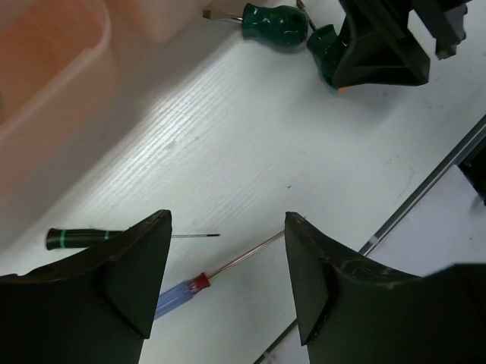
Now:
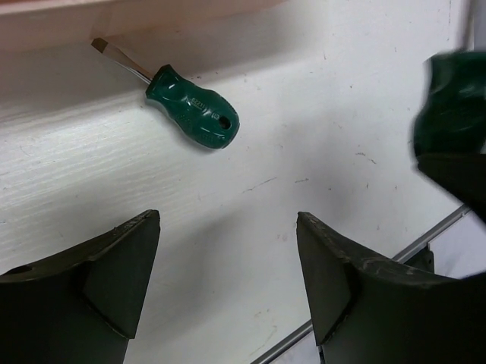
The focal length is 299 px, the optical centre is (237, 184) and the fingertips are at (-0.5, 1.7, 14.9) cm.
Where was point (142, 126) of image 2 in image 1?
[246, 53]
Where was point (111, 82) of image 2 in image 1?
[218, 34]
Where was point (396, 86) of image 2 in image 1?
out of view
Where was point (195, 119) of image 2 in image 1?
[277, 28]
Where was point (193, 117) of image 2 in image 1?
[275, 28]
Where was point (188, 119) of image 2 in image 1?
[273, 30]
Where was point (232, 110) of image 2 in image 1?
[298, 9]
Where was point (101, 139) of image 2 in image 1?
[221, 77]
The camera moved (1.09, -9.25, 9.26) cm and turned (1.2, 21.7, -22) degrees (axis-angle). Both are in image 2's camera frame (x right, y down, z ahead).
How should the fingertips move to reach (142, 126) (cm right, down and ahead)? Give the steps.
Match in image 1: (246, 53)
Lens distortion: small
Without the rotation = (246, 53) rotated by (-1.2, -21.7, 22) degrees = (182, 48)
Shift in y = 48 - 126 = -78 px
Pixels from centre = 48 - 184 = -136 px
Depth = (focal length * move down - pixels from centre * move ahead) / shift = (299 * (-9.25) - (-136) * 9.26) / (-78) = (-2765.75 - (-1259.36)) / (-78) = -1506.39 / (-78) = 19.3 cm
Right of the camera = (x - centre x) * depth / focal length = (142 - 237) * 19.3 / 299 = -6.1 cm
Down from the camera = (y - centre y) * depth / focal length = (126 - 184) * 19.3 / 299 = -3.7 cm
Offset = (right, down, depth) - fingertips = (-6.1, -3.7, 19.3) - (-0.5, 1.7, 14.9) = (-5.6, -5.4, 4.4) cm
Between the fingers? no
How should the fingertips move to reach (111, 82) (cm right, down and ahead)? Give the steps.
Match in image 1: (218, 34)
Lens distortion: small
Without the rotation = (218, 34) rotated by (-1.2, -21.7, 22) degrees = (162, 15)
Shift in y = 15 - 82 = -67 px
Pixels from centre = 15 - 184 = -169 px
Depth = (focal length * move down - pixels from centre * move ahead) / shift = (299 * (-9.25) - (-169) * 9.26) / (-67) = (-2765.75 - (-1564.94)) / (-67) = -1200.81 / (-67) = 17.9 cm
Right of the camera = (x - centre x) * depth / focal length = (111 - 237) * 17.9 / 299 = -7.5 cm
Down from the camera = (y - centre y) * depth / focal length = (82 - 184) * 17.9 / 299 = -6.1 cm
Offset = (right, down, depth) - fingertips = (-7.5, -6.1, 17.9) - (-0.5, 1.7, 14.9) = (-7.0, -7.8, 3.0) cm
Between the fingers? no
